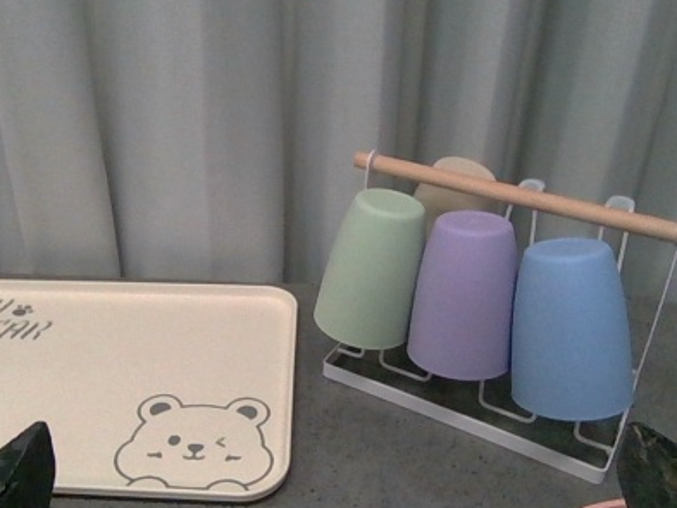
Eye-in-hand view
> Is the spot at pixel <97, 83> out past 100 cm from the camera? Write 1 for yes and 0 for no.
0
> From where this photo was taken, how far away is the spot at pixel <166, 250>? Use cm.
71.0 cm
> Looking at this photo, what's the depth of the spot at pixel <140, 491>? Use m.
0.448 m
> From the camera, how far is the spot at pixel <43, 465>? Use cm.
9.1 cm
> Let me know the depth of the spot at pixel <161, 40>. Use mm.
602 mm
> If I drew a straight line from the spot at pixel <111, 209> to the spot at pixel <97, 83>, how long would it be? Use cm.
12.7 cm
